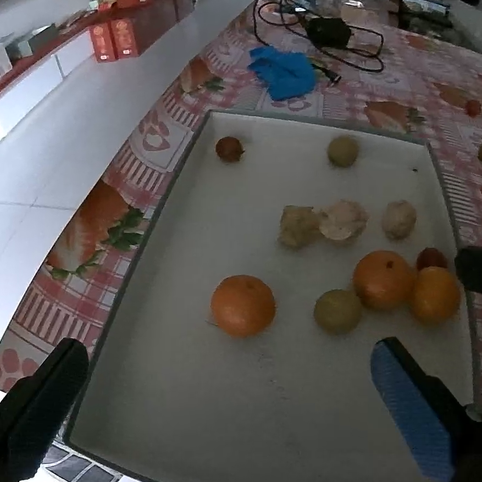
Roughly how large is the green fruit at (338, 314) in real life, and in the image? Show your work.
True span ≈ 2.6 cm
Endpoints: (338, 289), (338, 334)
Apparent span = 334 - 289 = 45 px
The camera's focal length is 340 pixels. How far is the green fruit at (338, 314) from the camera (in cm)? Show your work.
Distance from the camera = focal length * true span / apparent span = 340 * 2.6 / 45 = 19.6 cm
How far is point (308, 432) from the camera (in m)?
0.16
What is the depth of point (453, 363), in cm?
17.0
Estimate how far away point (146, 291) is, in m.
0.21
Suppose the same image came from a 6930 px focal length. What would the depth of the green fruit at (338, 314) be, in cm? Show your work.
Distance from the camera = focal length * true span / apparent span = 6930 * 2.6 / 45 = 400.4 cm
